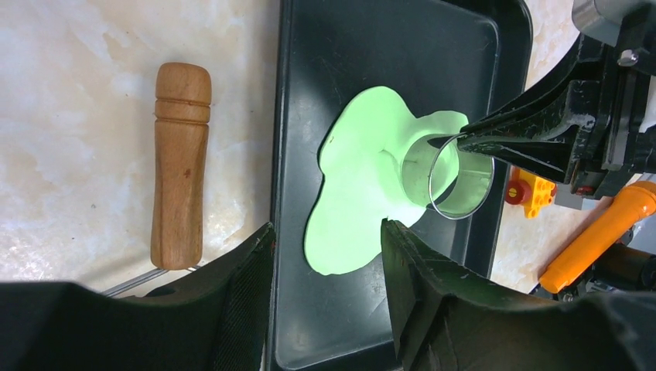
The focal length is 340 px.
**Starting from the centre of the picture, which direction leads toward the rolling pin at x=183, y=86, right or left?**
left

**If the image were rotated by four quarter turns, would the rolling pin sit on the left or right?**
left

